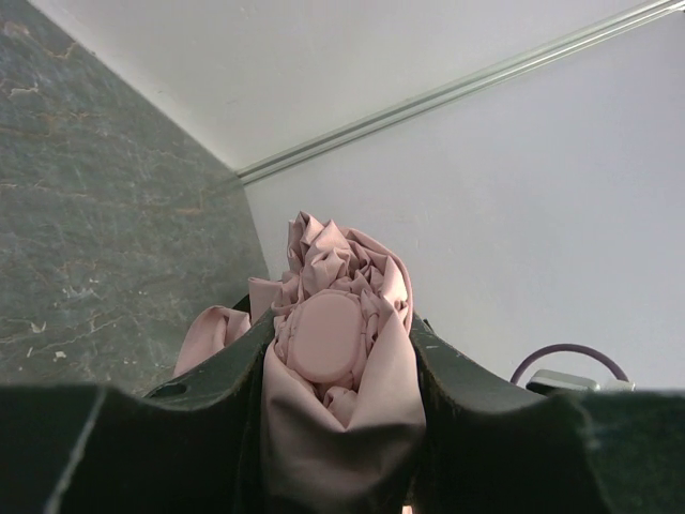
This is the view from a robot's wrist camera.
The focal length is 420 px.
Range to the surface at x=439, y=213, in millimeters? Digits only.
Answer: 823
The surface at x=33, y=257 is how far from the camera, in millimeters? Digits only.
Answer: 304
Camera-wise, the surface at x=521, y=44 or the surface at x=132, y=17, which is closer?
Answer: surface at x=132, y=17
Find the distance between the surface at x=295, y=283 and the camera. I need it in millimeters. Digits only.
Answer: 128
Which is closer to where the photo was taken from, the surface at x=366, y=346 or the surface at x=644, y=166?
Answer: surface at x=366, y=346
